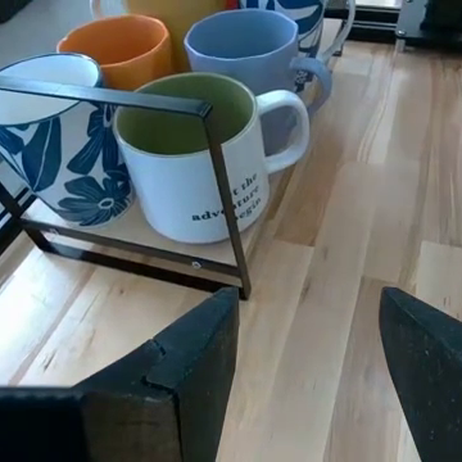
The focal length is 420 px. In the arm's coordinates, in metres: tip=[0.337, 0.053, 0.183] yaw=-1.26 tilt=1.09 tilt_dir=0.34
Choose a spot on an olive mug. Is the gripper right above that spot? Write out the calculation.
Olive mug: at (191, 154)
Going straight down, the gripper lands: below the picture
Offset right in the picture: about -0.063 m
Offset up in the picture: about 0.137 m
Picture right, in the arm's axes = (cos(yaw), sin(yaw)) = (cos(-1.26), sin(-1.26)) = (0.306, -0.952)
Picture up, in the arm's axes = (-sin(yaw), cos(yaw)) = (0.952, 0.306)
Move = offset right * picture right + offset up * picture up = -0.063 * (0.306, -0.952) + 0.137 * (0.952, 0.306) = (0.111, 0.102) m
Target = tip + move = (0.337, 0.053) + (0.111, 0.102) = (0.448, 0.155) m
Length of the move = sqrt(0.111^2 + 0.102^2) = 0.151 m
Lined up (within 0.02 m)? 0.151 >= 0.02, so no
